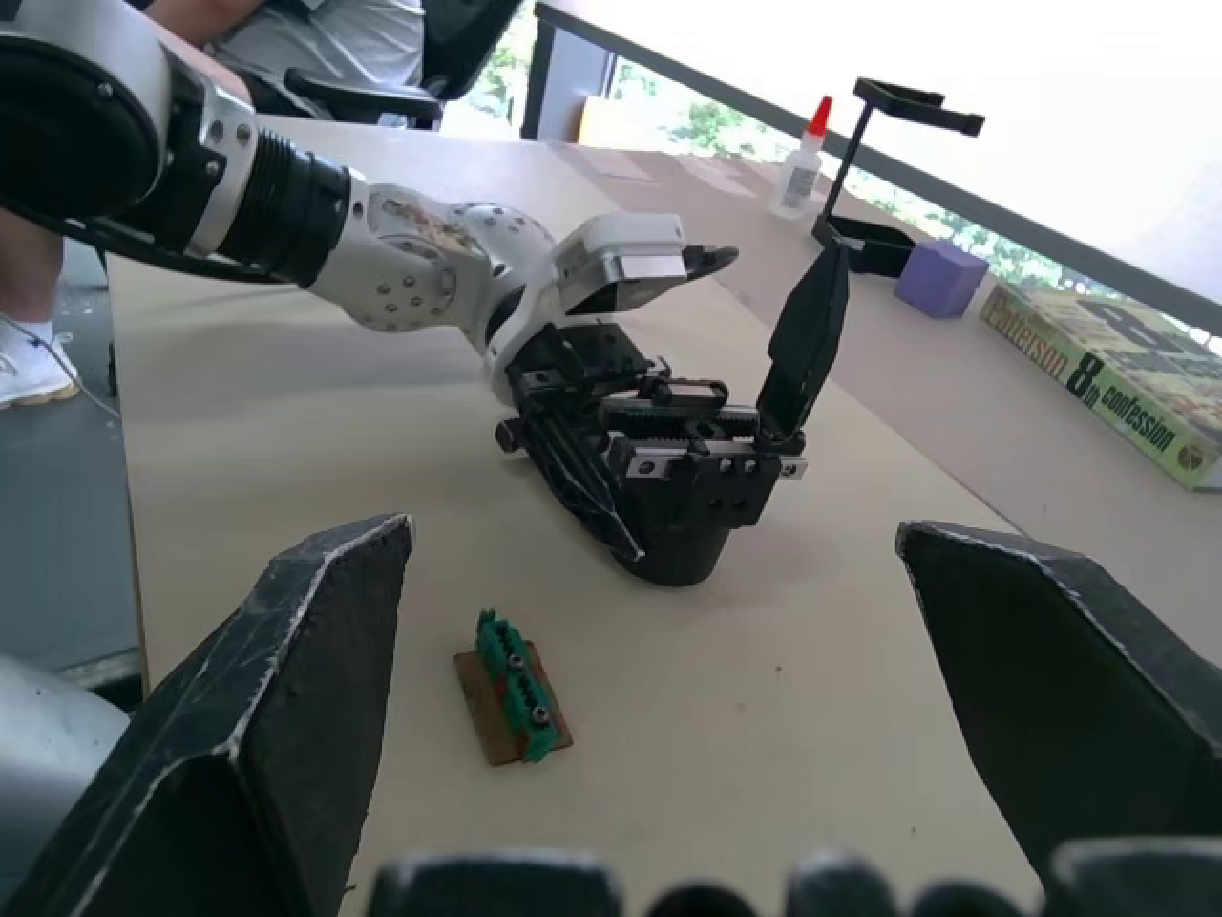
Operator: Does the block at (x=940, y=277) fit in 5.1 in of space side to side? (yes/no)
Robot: yes
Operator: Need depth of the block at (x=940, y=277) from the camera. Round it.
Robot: 24 in
